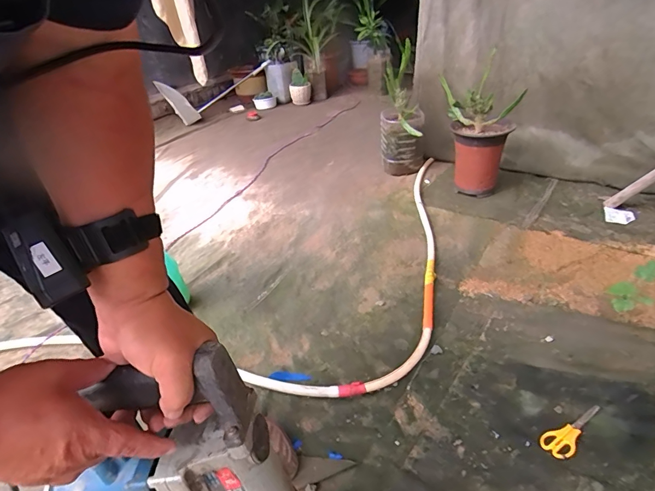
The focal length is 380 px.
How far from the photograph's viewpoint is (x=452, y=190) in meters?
1.318

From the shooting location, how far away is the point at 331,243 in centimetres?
124.5

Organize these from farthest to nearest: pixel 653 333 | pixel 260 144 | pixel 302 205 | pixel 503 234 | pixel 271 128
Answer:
1. pixel 271 128
2. pixel 260 144
3. pixel 302 205
4. pixel 503 234
5. pixel 653 333

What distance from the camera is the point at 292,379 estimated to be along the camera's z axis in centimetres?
87.1

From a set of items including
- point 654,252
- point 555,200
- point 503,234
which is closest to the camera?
point 654,252

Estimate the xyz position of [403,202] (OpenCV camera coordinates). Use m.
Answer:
(0.257, -0.147, 1.294)

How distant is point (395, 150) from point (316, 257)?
0.512 meters

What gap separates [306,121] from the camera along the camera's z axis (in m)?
2.279

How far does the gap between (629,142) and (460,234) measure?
1.771 ft

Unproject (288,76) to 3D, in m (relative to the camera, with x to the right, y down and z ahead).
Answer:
(-0.266, -1.167, 2.632)

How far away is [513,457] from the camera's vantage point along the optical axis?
25.09 inches

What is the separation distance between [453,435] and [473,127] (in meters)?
0.911

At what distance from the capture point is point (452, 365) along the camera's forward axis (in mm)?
826

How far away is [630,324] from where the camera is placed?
742mm

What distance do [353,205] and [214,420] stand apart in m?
1.003

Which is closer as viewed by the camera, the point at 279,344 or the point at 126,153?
the point at 126,153

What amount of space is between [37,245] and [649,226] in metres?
1.225

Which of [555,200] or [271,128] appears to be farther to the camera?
[271,128]

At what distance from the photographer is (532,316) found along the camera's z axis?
85.2cm

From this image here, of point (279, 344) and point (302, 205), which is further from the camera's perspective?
point (302, 205)

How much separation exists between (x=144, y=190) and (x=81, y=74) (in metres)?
0.096

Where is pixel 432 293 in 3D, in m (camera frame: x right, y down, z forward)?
(0.270, 0.123, 0.981)

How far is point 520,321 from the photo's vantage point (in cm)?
85.4
